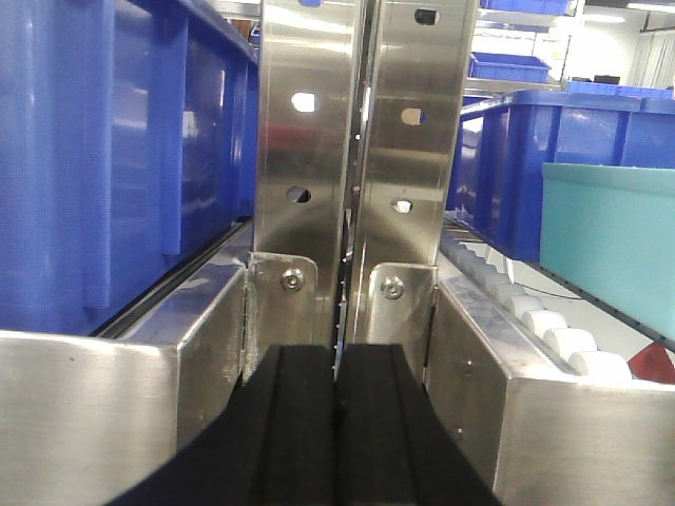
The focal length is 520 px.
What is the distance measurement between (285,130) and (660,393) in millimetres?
195

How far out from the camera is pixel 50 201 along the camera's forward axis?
206 millimetres

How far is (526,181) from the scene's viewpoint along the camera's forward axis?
0.53m

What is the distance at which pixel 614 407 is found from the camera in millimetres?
177

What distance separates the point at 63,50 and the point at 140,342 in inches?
4.57

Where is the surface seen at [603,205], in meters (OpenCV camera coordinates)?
(0.219, -0.020, 0.414)

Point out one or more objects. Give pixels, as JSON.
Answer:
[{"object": "steel upright posts", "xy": [352, 138]}]

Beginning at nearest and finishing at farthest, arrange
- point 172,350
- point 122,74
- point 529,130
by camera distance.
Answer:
point 172,350, point 122,74, point 529,130

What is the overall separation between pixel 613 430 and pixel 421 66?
18.0 cm

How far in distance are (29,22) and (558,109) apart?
1.559ft

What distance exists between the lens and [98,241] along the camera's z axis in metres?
0.23

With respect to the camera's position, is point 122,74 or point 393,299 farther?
point 393,299

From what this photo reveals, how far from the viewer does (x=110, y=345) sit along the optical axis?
0.547 ft

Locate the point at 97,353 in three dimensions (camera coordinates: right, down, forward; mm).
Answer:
(-73, 40, 167)

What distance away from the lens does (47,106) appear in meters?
0.20

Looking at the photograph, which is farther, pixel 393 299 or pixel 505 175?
pixel 505 175

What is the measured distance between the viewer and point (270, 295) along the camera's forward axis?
0.29 m

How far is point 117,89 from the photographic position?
23.0 centimetres
